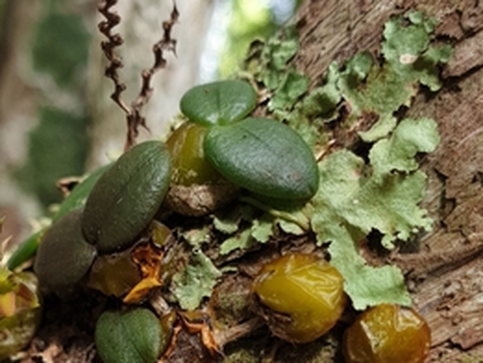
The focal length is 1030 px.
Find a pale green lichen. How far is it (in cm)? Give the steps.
Pixel: (359, 171)
Edges: (356, 308), (393, 19)
Size in pixels = √((393 − 356)² + (308 − 19)²) = 291 px
Physical size ≈ 4.7 cm
Distance = focal length × physical size / size in pixels = 1030 × 4.7 / 291 = 16.6 cm
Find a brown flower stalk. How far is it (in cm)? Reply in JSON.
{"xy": [117, 62], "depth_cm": 17.0}
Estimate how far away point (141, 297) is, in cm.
17.1
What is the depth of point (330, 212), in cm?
16.7
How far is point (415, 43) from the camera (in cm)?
16.7
